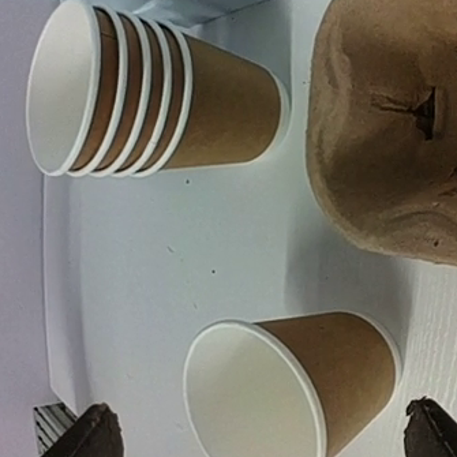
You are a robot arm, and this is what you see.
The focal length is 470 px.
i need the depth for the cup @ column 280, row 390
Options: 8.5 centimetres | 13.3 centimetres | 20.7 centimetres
20.7 centimetres
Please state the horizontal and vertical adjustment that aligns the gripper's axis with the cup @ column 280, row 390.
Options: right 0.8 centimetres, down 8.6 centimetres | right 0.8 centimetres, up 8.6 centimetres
right 0.8 centimetres, down 8.6 centimetres
